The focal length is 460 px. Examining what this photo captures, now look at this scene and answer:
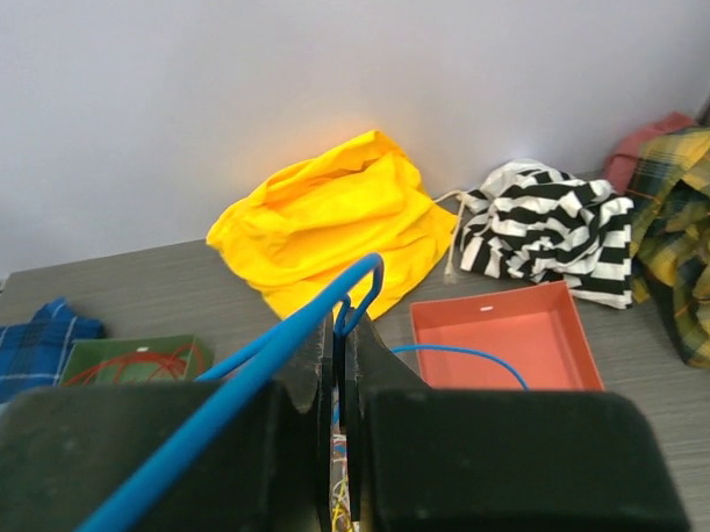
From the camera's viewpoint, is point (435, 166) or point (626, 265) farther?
point (435, 166)

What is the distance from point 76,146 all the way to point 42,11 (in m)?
0.18

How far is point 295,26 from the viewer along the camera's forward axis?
1.602 ft

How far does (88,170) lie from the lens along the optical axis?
63.3cm

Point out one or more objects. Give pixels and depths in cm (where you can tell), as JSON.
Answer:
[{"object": "yellow cloth", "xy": [327, 220], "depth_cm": 57.4}, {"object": "blue cable", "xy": [245, 383]}, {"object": "striped cloth", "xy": [549, 225], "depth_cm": 54.3}]

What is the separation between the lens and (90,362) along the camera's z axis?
64.1 centimetres

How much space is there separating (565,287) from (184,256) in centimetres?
57.7

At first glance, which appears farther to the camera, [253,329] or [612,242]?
[253,329]

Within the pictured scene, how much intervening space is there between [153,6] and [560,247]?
524 mm

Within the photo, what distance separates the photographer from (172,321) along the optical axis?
2.242 ft

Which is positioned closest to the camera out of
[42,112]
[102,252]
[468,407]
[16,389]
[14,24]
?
[468,407]

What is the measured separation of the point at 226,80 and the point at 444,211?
1.158ft

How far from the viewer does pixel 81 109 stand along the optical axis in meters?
0.56

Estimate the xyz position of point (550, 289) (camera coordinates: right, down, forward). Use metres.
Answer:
(0.229, 0.028, 0.535)

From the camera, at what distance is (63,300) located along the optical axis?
27.18 inches

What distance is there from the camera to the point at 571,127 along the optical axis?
0.62 metres

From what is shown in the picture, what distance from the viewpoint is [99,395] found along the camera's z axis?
0.111 feet

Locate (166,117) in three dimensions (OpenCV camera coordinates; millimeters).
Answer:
(-239, -188, 571)
